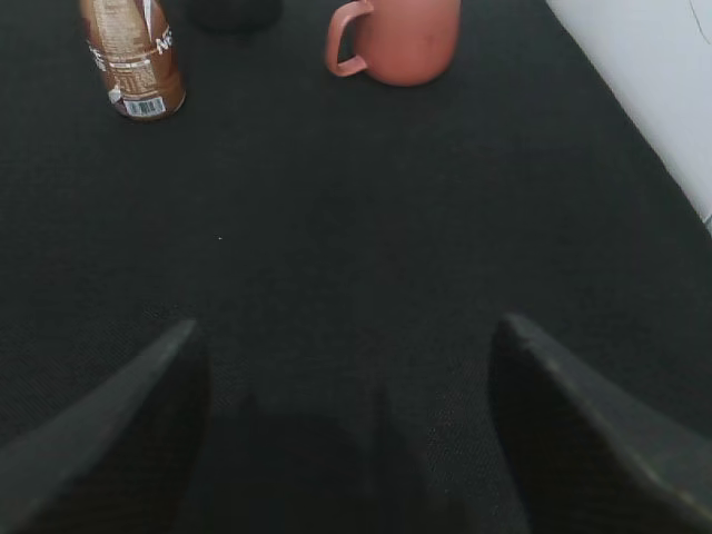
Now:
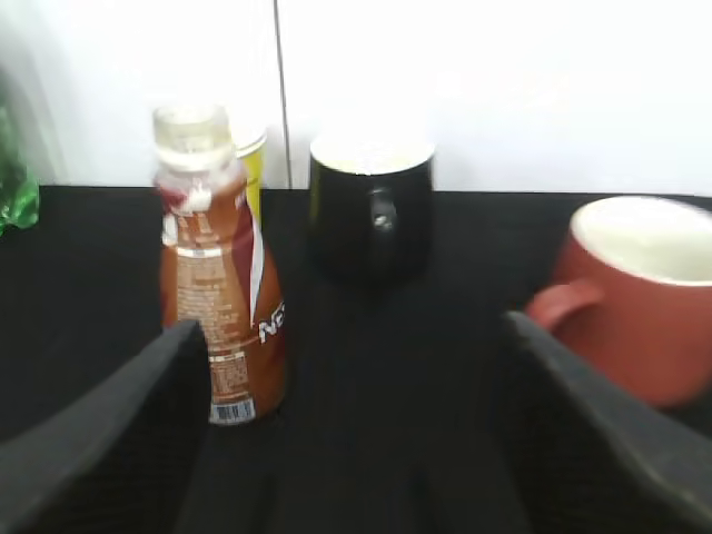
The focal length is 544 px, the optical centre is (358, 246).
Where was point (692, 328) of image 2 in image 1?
[421, 19]
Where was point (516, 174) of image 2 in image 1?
out of view
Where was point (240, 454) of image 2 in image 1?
[161, 129]
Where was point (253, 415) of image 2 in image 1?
[164, 109]
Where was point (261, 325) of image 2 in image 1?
[157, 40]
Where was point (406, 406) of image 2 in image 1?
[263, 96]
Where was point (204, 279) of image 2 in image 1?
[113, 5]
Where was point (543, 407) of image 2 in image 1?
on the gripper
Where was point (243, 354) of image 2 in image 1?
[149, 61]
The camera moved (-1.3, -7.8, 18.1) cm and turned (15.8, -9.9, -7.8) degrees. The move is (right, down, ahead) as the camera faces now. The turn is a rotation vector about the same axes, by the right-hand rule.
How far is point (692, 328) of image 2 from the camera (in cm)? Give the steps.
In image 1: (421, 19)
Lens distortion: small
Without the rotation = (421, 19) rotated by (-15.8, 9.9, 7.8) degrees = (531, 192)
Disparity in x = 531 − 692 = -161 px
Pixels from centre = 531 − 358 = 173 px
Depth = (focal length × move right − pixels from centre × move ahead) ÷ disparity = (544 × (-1.3) − 173 × 18.1) ÷ (-161) = (-707.2 − 3131.3) ÷ (-161) = -3838.5 ÷ (-161) = 23.8 cm
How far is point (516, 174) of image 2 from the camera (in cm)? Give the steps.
In image 1: out of view, so can't triangulate
Depth ≈ 53.2 cm
